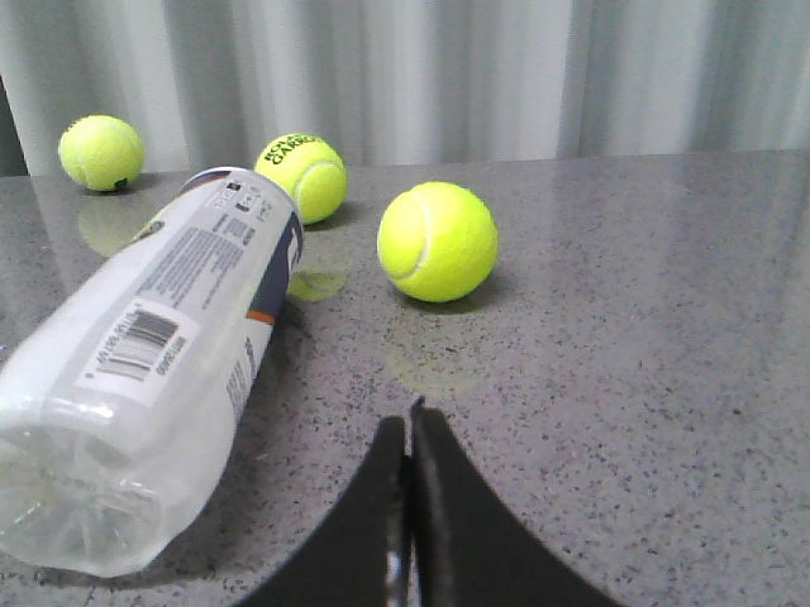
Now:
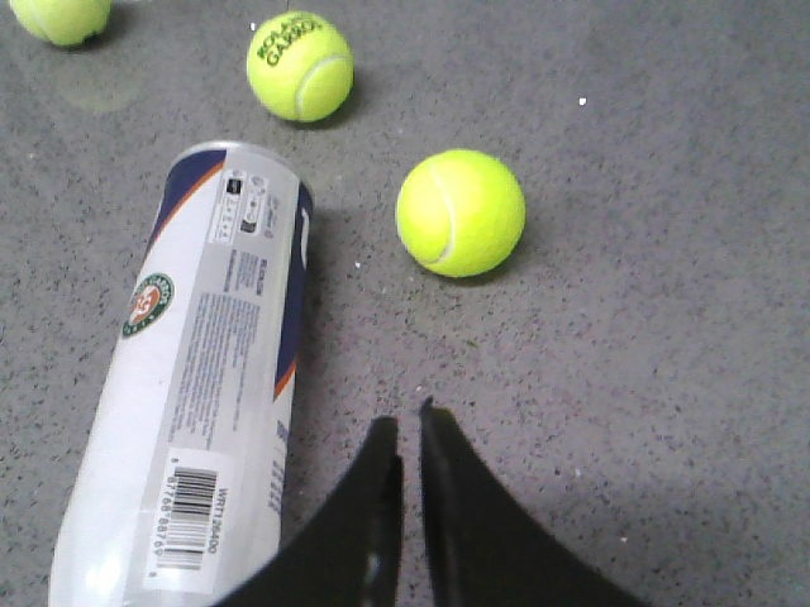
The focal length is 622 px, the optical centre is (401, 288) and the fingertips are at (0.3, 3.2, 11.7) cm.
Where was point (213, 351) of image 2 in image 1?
[193, 256]
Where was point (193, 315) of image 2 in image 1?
[179, 236]
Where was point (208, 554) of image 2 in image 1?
[155, 373]
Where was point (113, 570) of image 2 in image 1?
[48, 366]
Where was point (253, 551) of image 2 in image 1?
[203, 406]
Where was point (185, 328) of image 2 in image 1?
[169, 241]
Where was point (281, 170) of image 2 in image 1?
[277, 193]
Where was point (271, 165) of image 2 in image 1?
[269, 187]
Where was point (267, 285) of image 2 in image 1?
[253, 243]
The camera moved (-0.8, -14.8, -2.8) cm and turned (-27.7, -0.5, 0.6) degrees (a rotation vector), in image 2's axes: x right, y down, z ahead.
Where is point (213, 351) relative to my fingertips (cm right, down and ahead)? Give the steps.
Match in image 1: (193, 256)
Lens distortion: small
Without the rotation = (193, 256) rotated by (27.7, 0.5, -0.6) degrees = (164, -77)
Disparity in y = -77 - 351 = -428 px
Pixels from centre = -77 - 288 = -365 px
Depth = (focal length * move down - pixels from centre * move ahead) / disparity = (622 * (-14.8) - (-365) * (-2.8)) / (-428) = (-9205.6 - 1022) / (-428) = -10227.6 / (-428) = 23.9 cm
Right of the camera = (x - centre x) * depth / focal length = (213 - 401) * 23.9 / 622 = -7.2 cm
Down from the camera = (y - centre y) * depth / focal length = (351 - 288) * 23.9 / 622 = 2.4 cm
Offset = (right, down, depth) - fingertips = (-7.2, 2.4, 23.9) - (0.3, 3.2, 11.7) = (-7.5, -0.8, 12.2) cm
Is that point where the fingertips would close? no
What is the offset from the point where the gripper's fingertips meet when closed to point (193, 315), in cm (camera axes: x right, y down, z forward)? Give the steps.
Match in image 1: (179, 236)
Lens distortion: small
Without the rotation = (179, 236) rotated by (27.7, 0.5, -0.6) degrees = (144, -104)
Disparity in y = -104 - 315 = -419 px
Pixels from centre = -104 - 288 = -392 px
Depth = (focal length * move down - pixels from centre * move ahead) / disparity = (622 * (-14.8) - (-392) * (-2.8)) / (-419) = (-9205.6 - 1097.6) / (-419) = -10303.2 / (-419) = 24.6 cm
Right of the camera = (x - centre x) * depth / focal length = (193 - 401) * 24.6 / 622 = -8.2 cm
Down from the camera = (y - centre y) * depth / focal length = (315 - 288) * 24.6 / 622 = 1.1 cm
Offset = (right, down, depth) - fingertips = (-8.2, 1.1, 24.6) - (0.3, 3.2, 11.7) = (-8.5, -2.1, 12.9) cm
Is that point where the fingertips would close? no
